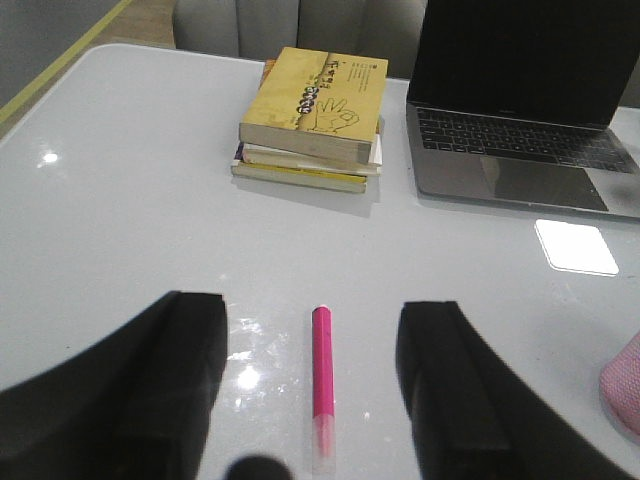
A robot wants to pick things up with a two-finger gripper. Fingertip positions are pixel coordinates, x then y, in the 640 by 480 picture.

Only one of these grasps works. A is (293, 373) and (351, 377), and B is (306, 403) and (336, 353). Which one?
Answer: A

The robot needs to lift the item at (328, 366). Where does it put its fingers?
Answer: [[299, 371], [345, 373]]

